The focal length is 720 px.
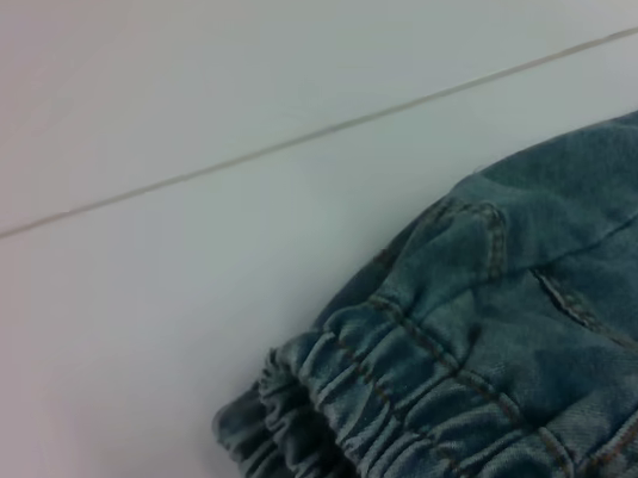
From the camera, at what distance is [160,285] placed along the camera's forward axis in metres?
0.292

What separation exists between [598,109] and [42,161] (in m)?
0.271

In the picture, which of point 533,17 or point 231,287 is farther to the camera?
point 533,17

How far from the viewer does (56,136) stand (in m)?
0.349

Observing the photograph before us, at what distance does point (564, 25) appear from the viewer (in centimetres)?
41.4

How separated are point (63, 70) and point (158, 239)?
0.132 meters

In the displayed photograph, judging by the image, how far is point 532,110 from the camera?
14.31 inches

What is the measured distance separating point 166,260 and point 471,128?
0.525 feet

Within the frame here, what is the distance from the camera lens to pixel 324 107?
0.363 metres

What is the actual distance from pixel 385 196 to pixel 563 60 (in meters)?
0.146

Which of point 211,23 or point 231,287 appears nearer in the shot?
point 231,287

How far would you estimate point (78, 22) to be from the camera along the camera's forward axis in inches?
16.22

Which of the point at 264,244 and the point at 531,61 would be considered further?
the point at 531,61

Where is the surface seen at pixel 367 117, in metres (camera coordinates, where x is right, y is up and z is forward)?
(0.024, 0.060, 0.359)

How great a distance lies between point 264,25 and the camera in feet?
1.352

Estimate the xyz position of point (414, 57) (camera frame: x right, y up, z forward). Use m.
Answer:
(0.051, 0.098, 0.392)

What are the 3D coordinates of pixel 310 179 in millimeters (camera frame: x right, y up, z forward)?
(-4, 27, 330)

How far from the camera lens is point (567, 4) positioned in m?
0.428

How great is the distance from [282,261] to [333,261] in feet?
0.069

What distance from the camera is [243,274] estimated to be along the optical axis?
0.294 m

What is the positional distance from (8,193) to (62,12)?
144 millimetres
